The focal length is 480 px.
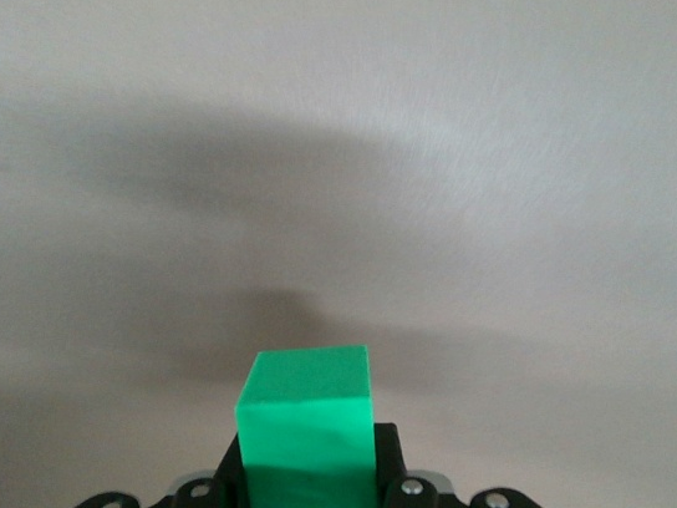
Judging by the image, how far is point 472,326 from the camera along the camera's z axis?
0.22m

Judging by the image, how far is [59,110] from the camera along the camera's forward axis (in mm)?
201

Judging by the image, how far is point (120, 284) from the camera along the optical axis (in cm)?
21.6

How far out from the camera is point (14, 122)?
20.2 centimetres

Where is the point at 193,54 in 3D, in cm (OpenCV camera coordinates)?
(-5.8, -7.9, 19.5)

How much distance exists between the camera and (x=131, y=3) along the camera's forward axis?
19.2 centimetres

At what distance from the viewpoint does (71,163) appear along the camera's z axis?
205 millimetres

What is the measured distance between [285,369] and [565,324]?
0.14m

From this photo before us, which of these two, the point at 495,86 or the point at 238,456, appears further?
the point at 495,86

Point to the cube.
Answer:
(308, 436)

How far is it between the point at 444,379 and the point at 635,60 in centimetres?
15.6

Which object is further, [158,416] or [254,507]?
[158,416]

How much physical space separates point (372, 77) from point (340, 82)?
1.3cm

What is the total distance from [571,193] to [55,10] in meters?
0.22

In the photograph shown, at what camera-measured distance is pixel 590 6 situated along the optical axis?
18.8 cm

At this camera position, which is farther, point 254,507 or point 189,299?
point 189,299

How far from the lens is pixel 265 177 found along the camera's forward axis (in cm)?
20.5

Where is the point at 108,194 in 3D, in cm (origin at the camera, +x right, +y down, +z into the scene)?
(-9.8, -2.5, 20.8)
